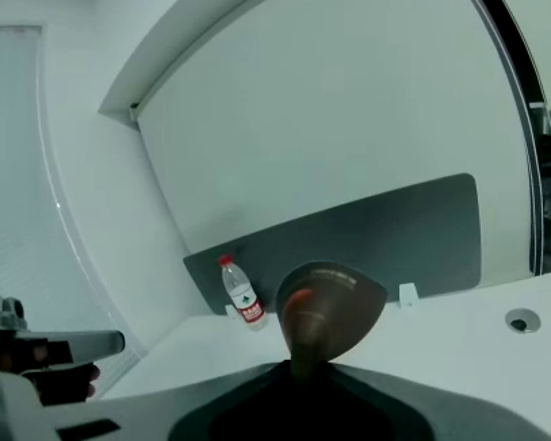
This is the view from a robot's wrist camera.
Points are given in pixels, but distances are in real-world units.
1. Find the distance between the spot at pixel (410,149) and the spot at pixel (214,85).
It's about 63.8 centimetres.
2. How far into the scene is the spot at pixel (214,85), counting from the camera?
Its depth is about 65.3 centimetres.
3. Not the pixel distance, the real one: how far is the spot at pixel (440,325) from the spot at pixel (275,325)?
My estimate is 40.6 centimetres.
4. Is it more than 20 centimetres from the camera to the spot at pixel (436,250)?
yes
5. Tell me: the spot at pixel (275,325) or the spot at pixel (440,325), which is nearer the camera?
The spot at pixel (440,325) sits closer.
6. distance from camera to the spot at pixel (410,149)?
I'd estimate 44.5 centimetres.
7. What's the depth of the spot at pixel (479,233) in this frame?
I'd estimate 26.2 centimetres.
8. distance camera the spot at pixel (433,325)
About 27.4 centimetres.
